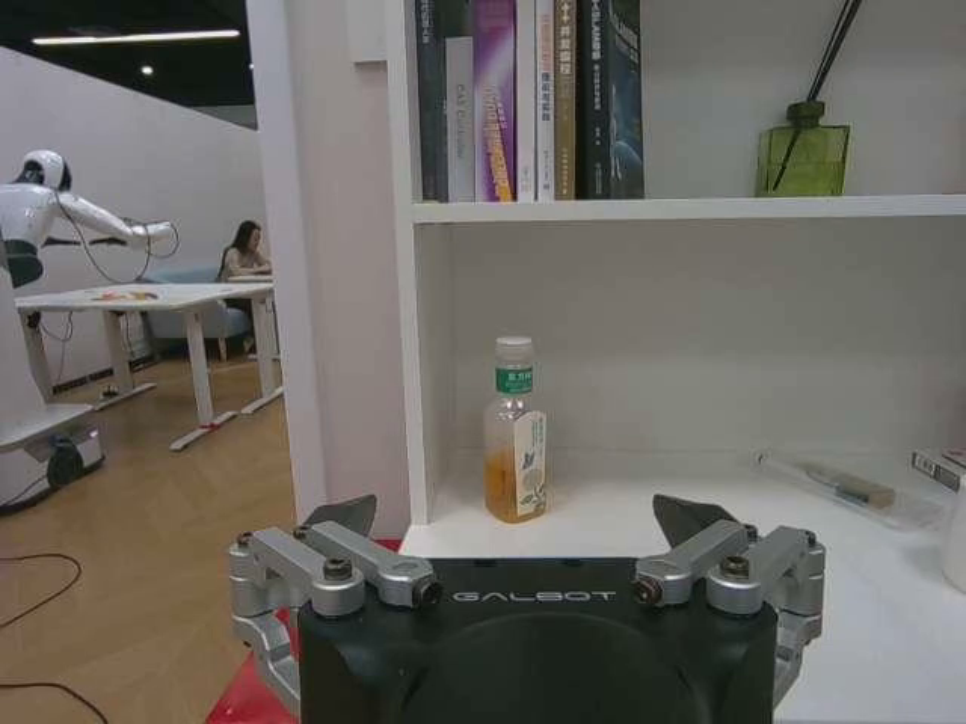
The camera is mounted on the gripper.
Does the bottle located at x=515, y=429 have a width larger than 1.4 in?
Yes.
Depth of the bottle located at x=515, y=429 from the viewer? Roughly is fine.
Roughly 0.63 m.
